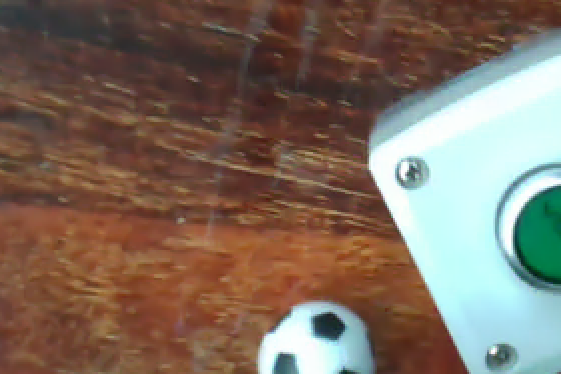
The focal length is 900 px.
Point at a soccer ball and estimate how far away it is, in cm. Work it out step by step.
Location: (314, 353)
Endpoints: (258, 360), (372, 360)
Apparent size = 372 - 258 = 114 px
Real size ~ 3.6 cm
Distance from the camera = focal length * real size / apparent size = 900 * 3.6 / 114 = 28.4 cm
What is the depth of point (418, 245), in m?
0.219
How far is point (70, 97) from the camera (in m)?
0.283
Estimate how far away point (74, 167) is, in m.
0.287
